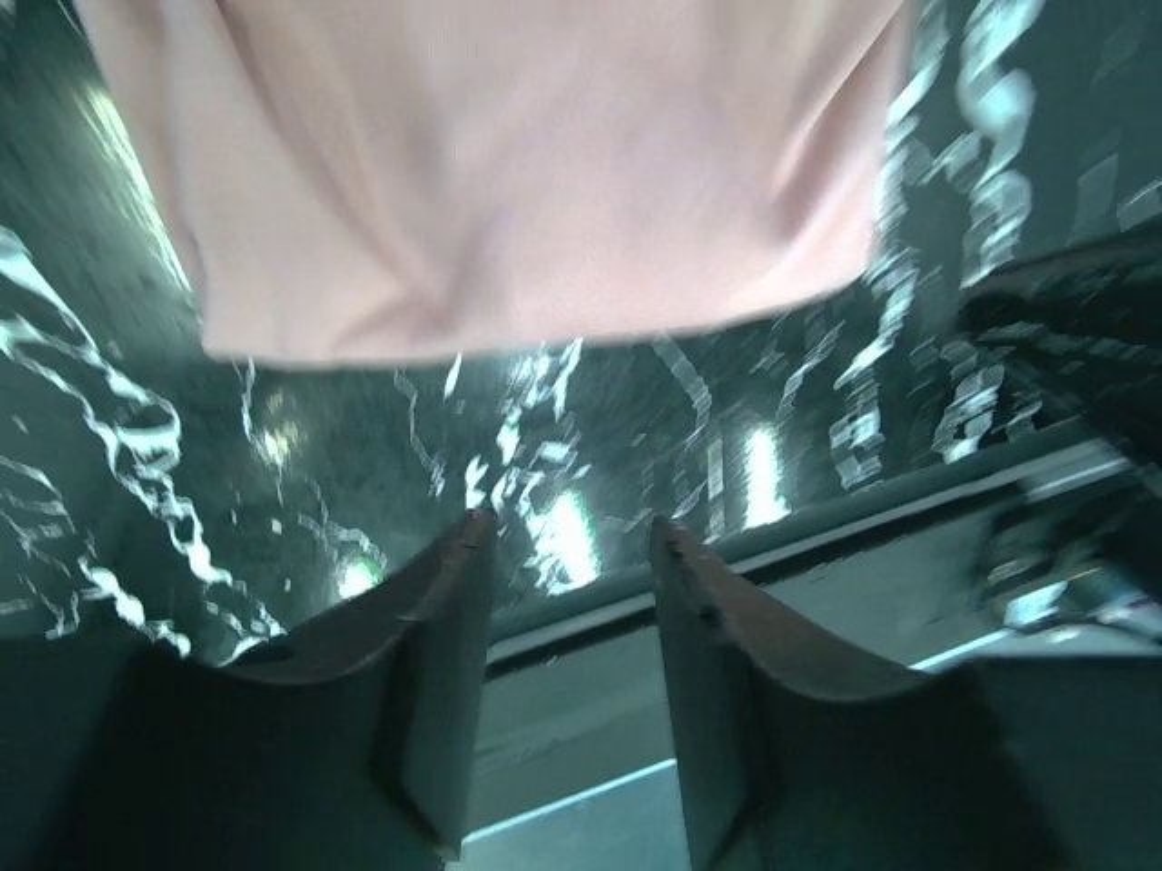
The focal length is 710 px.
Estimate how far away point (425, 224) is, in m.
0.20
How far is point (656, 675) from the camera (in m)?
0.38
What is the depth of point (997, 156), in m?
0.27
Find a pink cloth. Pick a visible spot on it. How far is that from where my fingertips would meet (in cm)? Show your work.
Where the fingertips would meet: pixel (574, 534), depth ≈ 14.9 cm
Pink cloth: pixel (393, 180), depth ≈ 19.3 cm
Ahead = object depth − fingertip depth = 19.3 − 14.9 = 4.4 cm
Right of the fingertips ≈ -5.0 cm
Down from the fingertips ≈ -9.1 cm
Straight-line distance = √(ahead² + right² + down²) = √(4.4² + (-5.0)² + (-9.1)²) = 11.3 cm
